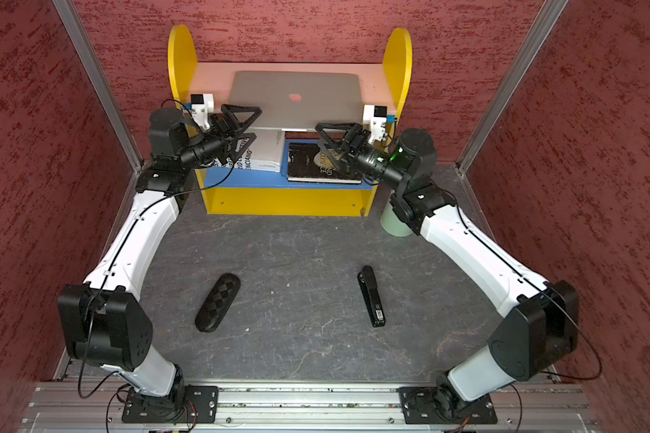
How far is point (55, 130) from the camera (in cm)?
83.1
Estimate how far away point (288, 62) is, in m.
0.957
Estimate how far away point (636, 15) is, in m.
0.666
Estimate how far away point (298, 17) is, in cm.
86.8
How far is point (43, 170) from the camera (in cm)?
79.5
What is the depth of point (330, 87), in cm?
81.6
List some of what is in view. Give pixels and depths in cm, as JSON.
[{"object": "black glasses case", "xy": [217, 304], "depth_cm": 86.8}, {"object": "black stapler", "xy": [370, 287], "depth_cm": 89.8}]
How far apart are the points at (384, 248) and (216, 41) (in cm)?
75.6
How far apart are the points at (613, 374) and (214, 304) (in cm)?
87.5
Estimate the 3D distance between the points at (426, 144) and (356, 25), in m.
0.480
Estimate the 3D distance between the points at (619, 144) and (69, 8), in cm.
127.1
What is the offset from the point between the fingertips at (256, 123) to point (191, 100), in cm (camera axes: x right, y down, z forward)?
-12.9, -4.1, -2.9
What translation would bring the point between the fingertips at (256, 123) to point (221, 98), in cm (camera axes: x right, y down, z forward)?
-8.9, -7.7, 8.1
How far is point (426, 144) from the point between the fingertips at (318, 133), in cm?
22.0
